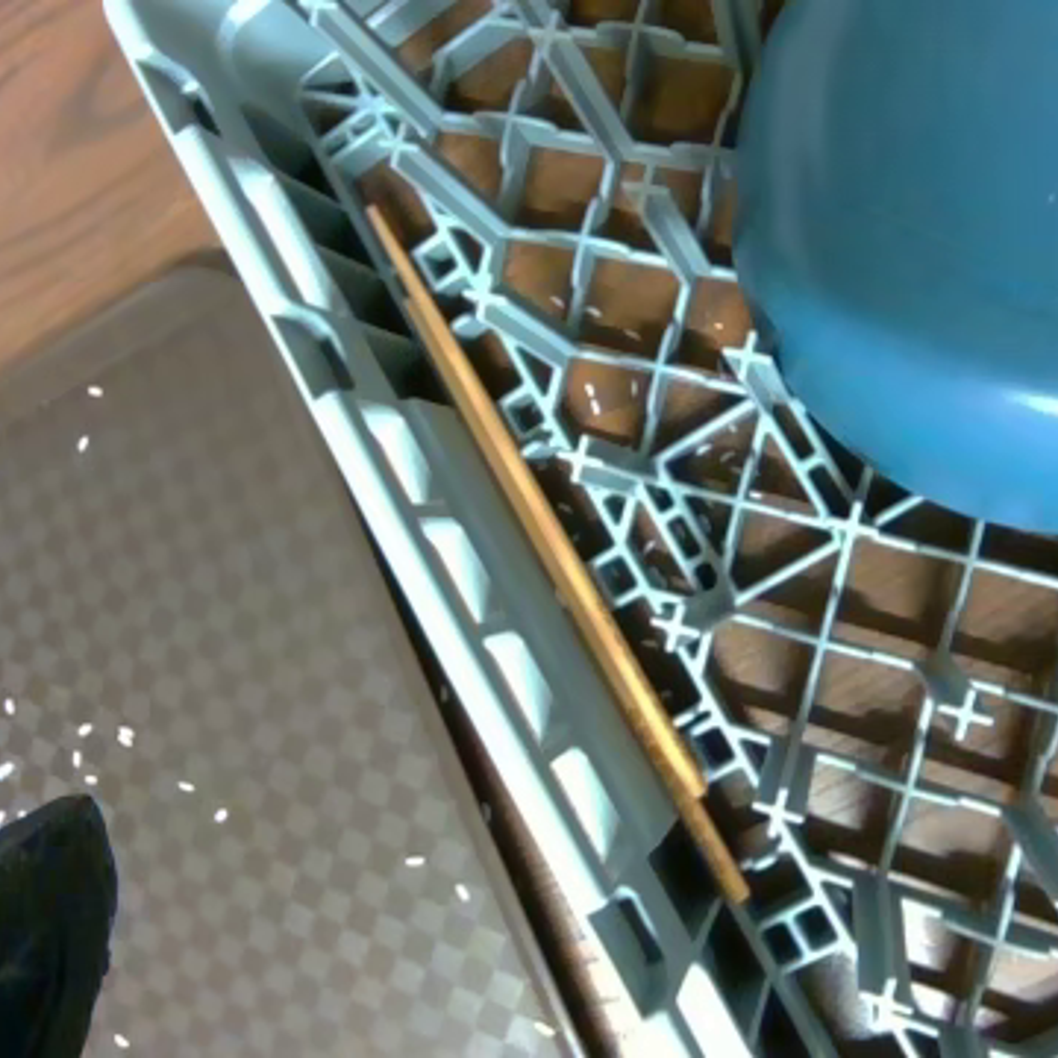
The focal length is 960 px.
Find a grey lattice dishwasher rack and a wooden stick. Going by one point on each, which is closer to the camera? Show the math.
Grey lattice dishwasher rack: at (298, 107), depth ≈ 35.9 cm
Wooden stick: at (650, 721), depth ≈ 31.3 cm
Depths: 31.3 < 35.9
Closer: wooden stick
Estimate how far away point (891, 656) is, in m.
0.306
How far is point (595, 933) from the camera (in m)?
0.246
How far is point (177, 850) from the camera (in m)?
0.388
